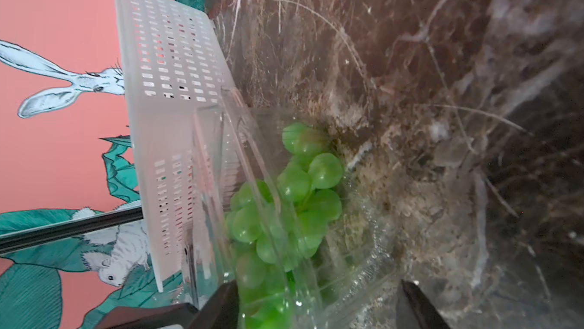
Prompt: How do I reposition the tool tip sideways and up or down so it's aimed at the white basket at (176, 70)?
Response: Left by 135 mm, up by 11 mm

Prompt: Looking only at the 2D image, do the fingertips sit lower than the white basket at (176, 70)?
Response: Yes

